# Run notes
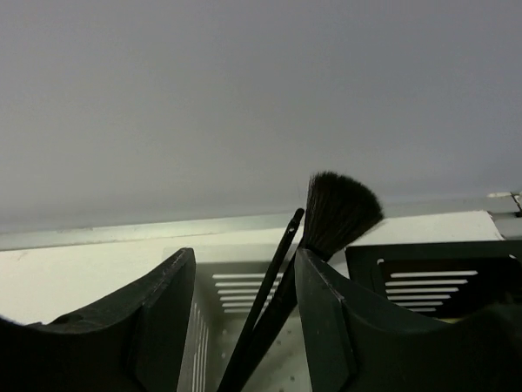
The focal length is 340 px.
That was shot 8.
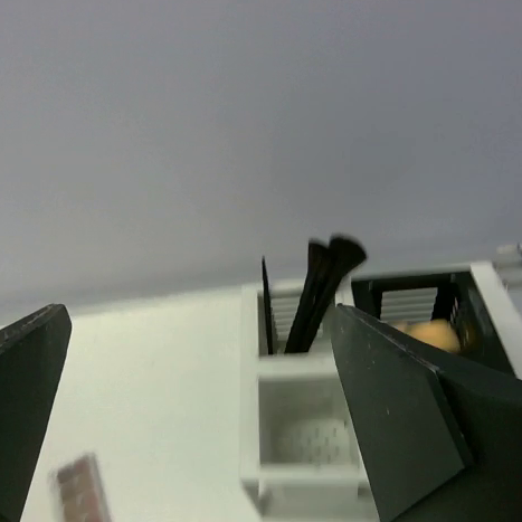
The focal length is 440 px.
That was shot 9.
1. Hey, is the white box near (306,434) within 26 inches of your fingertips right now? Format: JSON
{"estimate": true}
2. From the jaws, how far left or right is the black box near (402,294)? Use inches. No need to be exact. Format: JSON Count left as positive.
{"left_in": -8}
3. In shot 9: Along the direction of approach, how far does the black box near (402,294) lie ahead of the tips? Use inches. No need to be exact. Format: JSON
{"estimate_in": 6}
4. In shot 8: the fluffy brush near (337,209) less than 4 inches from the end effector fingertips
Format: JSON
{"estimate": true}
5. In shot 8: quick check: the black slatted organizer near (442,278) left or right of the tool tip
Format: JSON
{"estimate": "right"}
